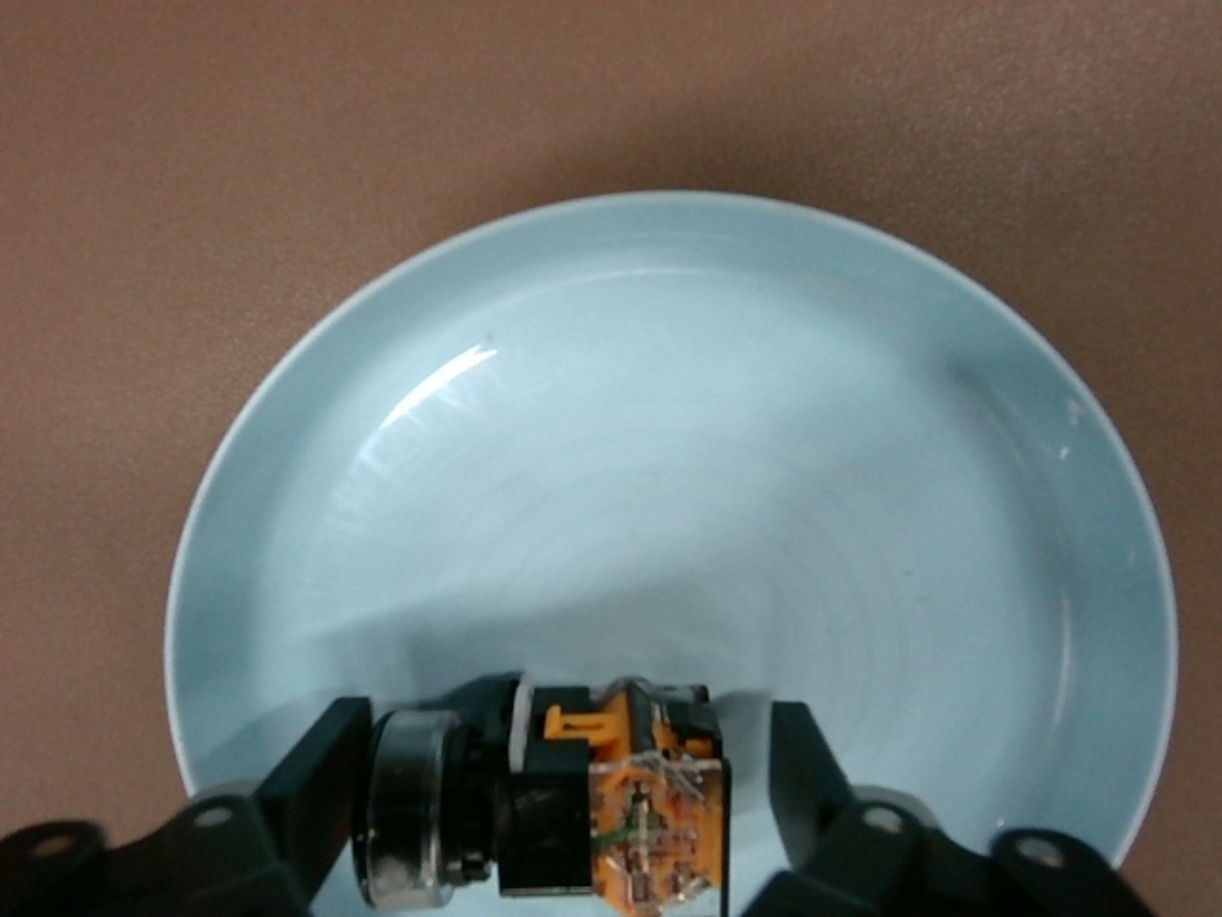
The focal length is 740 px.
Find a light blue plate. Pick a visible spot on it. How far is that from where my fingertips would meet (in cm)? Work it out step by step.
Where the fingertips would meet: pixel (570, 746), depth ≈ 16.4 cm
Light blue plate: pixel (722, 440), depth ≈ 14.0 cm
Forward = object depth - fingertip depth = 14.0 - 16.4 = -2.4 cm
Right of the fingertips ≈ 3.0 cm
Down from the fingertips ≈ -6.7 cm
Total distance = √(forward² + right² + down²) = √((-2.4)² + 3.0² + (-6.7)²) = 7.7 cm
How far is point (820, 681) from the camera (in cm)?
15.2
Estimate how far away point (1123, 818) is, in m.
0.139
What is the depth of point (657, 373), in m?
0.137
